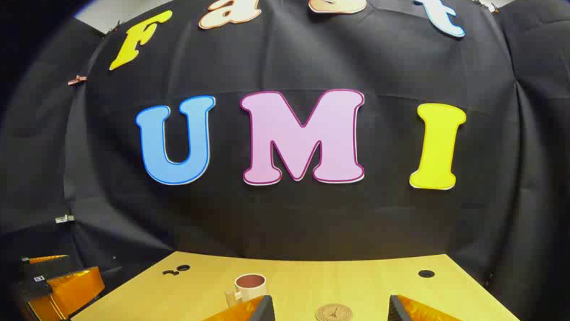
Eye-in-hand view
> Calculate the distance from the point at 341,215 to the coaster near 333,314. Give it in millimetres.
Approximately 346 millimetres.
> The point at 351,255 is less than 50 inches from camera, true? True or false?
True.
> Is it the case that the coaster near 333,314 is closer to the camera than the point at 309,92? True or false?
True.
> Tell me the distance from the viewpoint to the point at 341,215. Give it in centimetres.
Approximately 68.4 centimetres.
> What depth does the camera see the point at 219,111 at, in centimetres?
Approximately 69.0 centimetres.
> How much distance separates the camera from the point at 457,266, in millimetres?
Approximately 519 millimetres.
